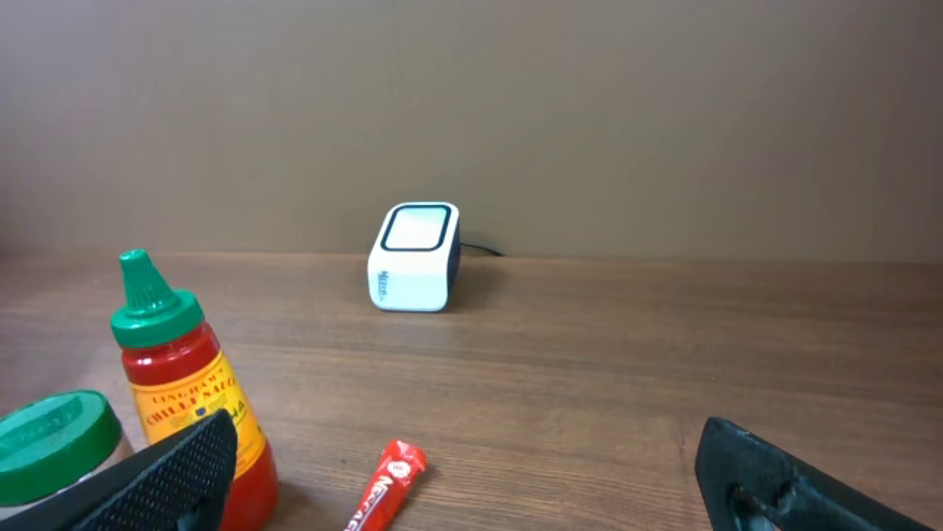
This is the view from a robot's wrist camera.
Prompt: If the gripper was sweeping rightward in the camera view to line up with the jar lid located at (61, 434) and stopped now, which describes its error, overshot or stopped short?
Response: overshot

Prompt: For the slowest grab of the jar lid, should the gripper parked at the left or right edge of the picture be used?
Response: right

